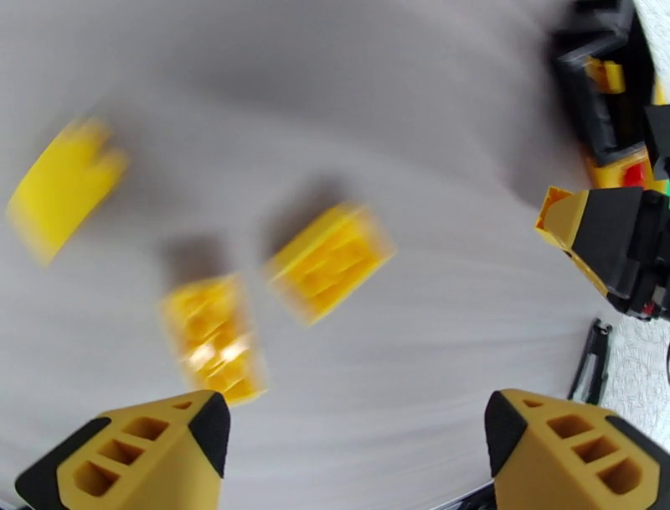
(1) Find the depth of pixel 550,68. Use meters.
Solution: 0.242 m
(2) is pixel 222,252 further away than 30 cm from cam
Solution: no
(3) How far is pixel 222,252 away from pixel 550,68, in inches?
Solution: 11.9 in
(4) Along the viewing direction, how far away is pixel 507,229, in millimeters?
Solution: 250 mm
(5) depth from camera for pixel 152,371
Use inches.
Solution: 5.9 in
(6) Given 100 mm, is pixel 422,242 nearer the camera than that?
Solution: no
